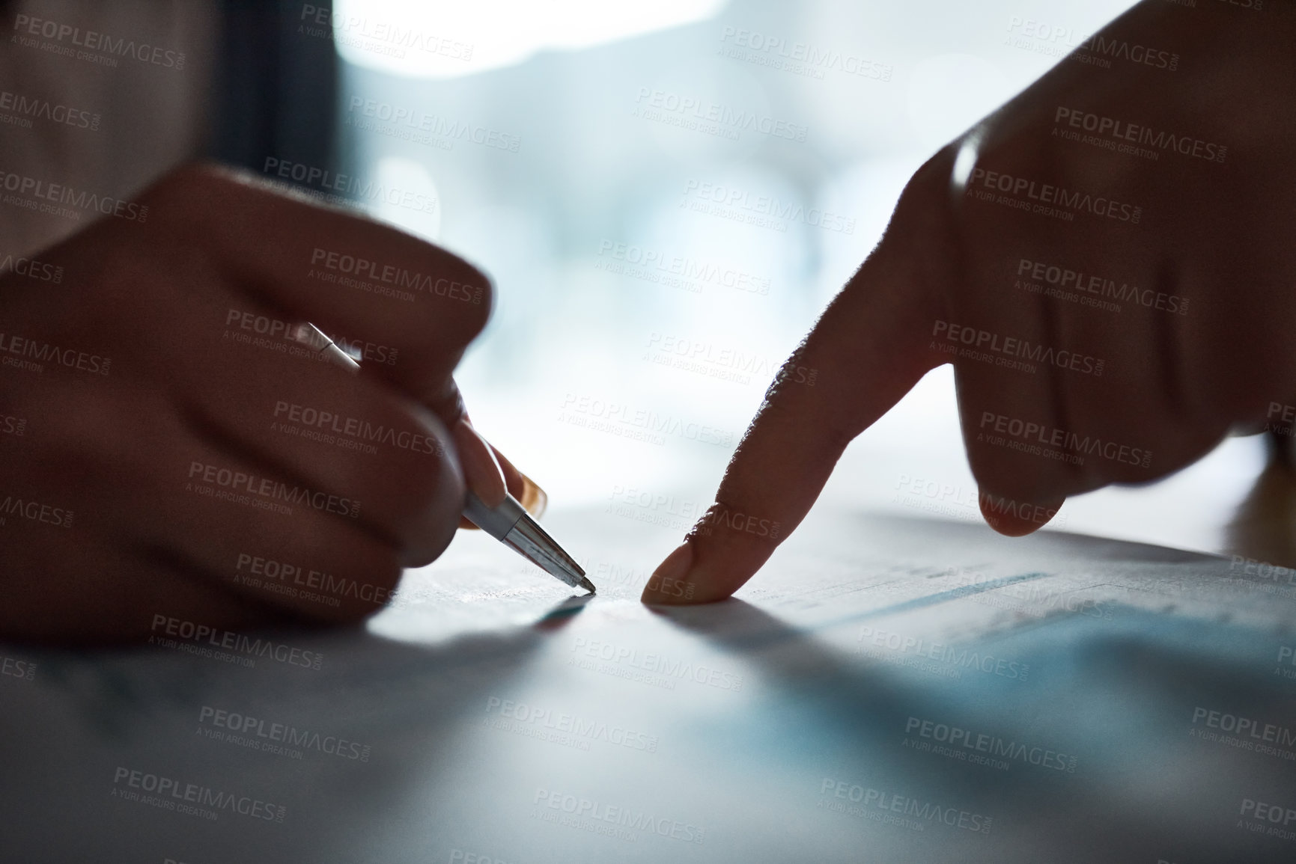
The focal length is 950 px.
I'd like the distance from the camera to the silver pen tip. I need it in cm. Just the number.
17.8

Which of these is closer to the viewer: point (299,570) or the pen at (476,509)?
point (299,570)

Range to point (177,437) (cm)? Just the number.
13.7

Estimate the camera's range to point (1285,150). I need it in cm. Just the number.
15.6

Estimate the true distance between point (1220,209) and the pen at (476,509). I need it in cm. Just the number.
13.6

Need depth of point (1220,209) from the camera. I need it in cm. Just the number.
16.0

